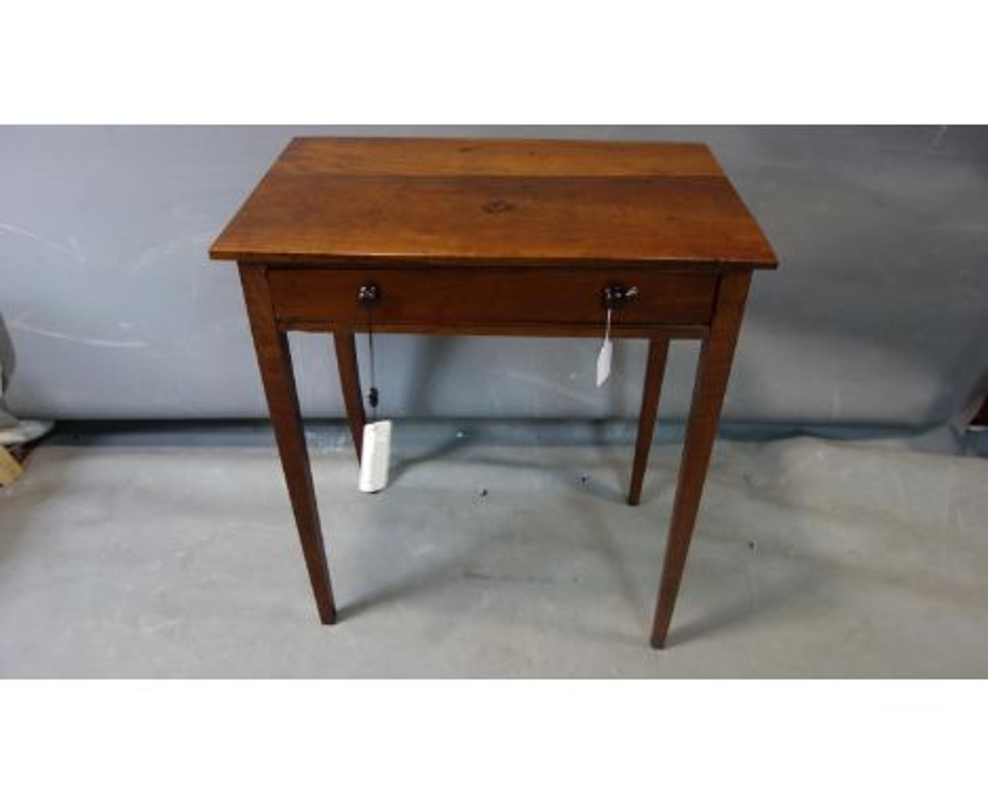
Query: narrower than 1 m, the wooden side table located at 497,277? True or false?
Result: true
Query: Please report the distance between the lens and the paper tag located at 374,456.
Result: 1.175 m
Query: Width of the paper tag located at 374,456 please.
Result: 0.038 m
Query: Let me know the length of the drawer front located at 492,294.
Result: 0.523 m
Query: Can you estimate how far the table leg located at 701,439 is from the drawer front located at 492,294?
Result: 0.338 m
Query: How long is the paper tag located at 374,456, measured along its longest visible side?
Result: 0.096 m
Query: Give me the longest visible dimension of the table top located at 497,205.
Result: 0.639 m
